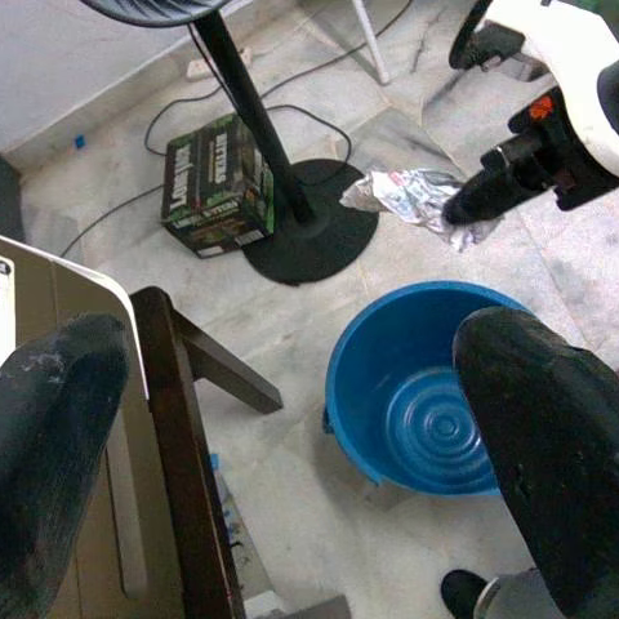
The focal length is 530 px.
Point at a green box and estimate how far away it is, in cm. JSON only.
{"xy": [217, 206], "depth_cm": 95.1}
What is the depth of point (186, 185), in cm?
100.3
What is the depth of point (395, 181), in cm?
35.3
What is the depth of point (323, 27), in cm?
121.3
